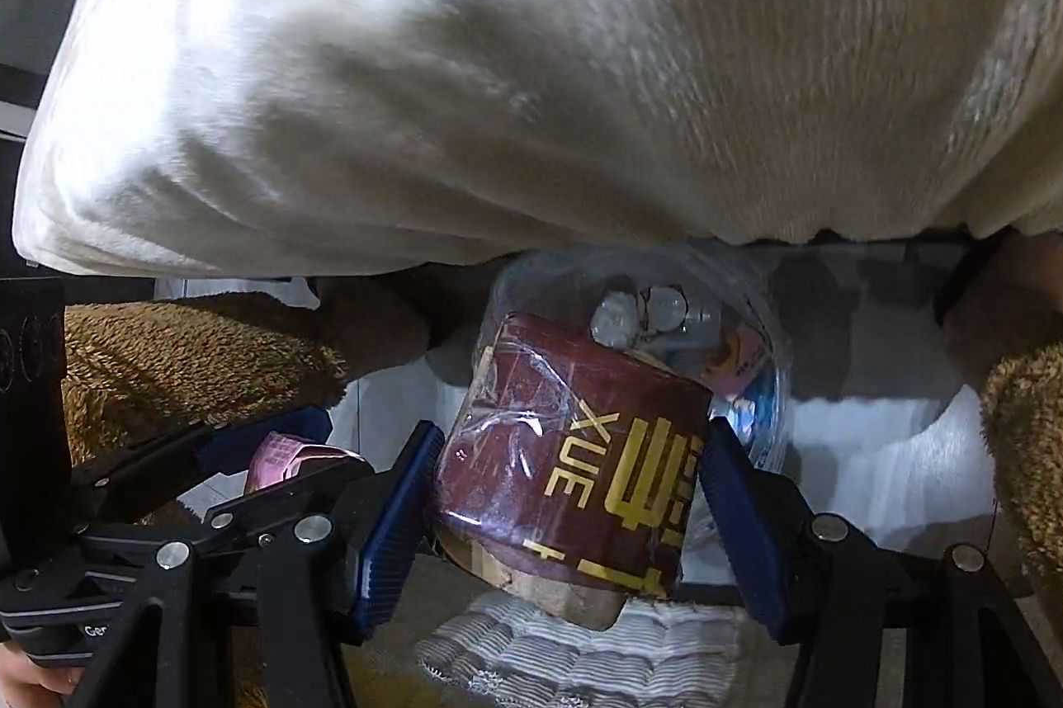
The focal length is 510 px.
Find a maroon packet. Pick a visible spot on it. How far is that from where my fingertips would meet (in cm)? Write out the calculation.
Where the fingertips would meet: at (571, 445), depth ≈ 12.9 cm
Maroon packet: at (566, 471), depth ≈ 9.9 cm
Ahead = object depth − fingertip depth = 9.9 − 12.9 = -3.0 cm
Right of the fingertips ≈ -0.1 cm
Down from the fingertips ≈ -0.3 cm
Straight-line distance = √(ahead² + right² + down²) = √((-3.0)² + (-0.1)² + (-0.3)²) = 3.0 cm
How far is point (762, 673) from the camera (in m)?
0.25
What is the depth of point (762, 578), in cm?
7.0
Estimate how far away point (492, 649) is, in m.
0.30
